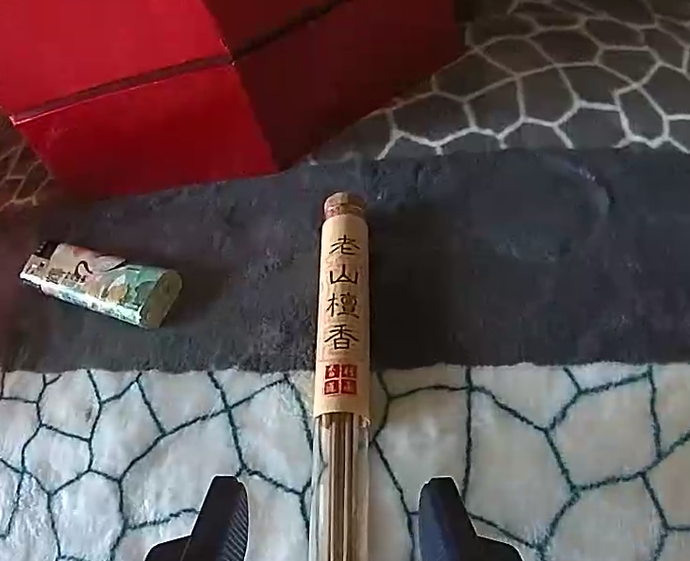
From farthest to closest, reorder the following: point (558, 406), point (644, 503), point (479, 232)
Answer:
point (479, 232) > point (558, 406) > point (644, 503)

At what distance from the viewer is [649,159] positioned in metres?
0.199

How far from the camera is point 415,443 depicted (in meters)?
0.154

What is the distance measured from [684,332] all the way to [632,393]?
0.028 m

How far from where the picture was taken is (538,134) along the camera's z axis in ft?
0.714

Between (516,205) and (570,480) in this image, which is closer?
(570,480)

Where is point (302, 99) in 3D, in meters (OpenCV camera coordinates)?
(-0.016, -0.071, 0.220)

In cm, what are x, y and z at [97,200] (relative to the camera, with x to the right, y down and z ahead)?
(-11.5, -4.0, 25.4)

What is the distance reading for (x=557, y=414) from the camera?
150mm

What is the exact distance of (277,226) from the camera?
8.47 inches

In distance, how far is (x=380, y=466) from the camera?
15.1 cm

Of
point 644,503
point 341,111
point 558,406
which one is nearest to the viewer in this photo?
point 644,503

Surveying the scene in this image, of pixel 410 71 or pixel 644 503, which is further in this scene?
pixel 410 71

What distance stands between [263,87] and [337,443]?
0.428ft

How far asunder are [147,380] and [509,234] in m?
0.131

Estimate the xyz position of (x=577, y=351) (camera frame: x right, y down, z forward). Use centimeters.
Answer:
(6.8, 1.9, 16.0)

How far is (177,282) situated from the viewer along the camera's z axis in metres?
0.204

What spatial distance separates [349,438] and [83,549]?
0.299ft

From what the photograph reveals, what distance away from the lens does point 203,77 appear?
0.649 ft

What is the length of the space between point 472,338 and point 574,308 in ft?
0.110

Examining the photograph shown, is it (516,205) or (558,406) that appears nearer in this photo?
(558,406)

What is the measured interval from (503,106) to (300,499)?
17.5 cm

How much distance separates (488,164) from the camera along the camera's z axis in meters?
0.212
